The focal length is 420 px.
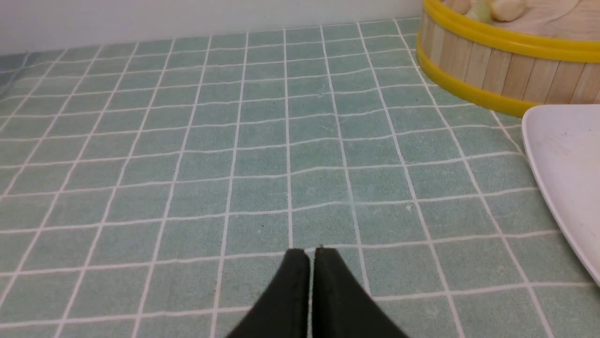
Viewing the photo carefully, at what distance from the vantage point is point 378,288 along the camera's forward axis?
0.262 metres

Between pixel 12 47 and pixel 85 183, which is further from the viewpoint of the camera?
pixel 12 47

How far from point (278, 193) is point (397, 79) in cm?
19.9

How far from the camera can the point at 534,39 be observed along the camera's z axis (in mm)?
338

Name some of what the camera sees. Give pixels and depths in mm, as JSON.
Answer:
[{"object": "plate", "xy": [562, 169], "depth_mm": 317}]

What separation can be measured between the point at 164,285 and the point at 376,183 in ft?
0.557

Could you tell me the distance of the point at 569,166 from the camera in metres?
0.318

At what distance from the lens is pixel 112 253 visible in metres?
0.299

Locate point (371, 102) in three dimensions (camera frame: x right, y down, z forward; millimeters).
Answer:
(69, -70, 415)

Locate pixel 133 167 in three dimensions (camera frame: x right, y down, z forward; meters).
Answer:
(-0.145, -0.006, 0.367)

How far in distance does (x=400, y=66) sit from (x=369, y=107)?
84 mm

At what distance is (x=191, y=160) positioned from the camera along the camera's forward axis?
1.207ft

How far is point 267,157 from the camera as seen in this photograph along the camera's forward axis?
1.197 ft

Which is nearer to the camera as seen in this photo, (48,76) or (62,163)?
(62,163)

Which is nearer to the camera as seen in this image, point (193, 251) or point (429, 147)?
point (193, 251)

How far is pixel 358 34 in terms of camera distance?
20.72 inches

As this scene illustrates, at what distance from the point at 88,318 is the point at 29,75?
377 mm

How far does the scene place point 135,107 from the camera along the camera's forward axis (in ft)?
1.442
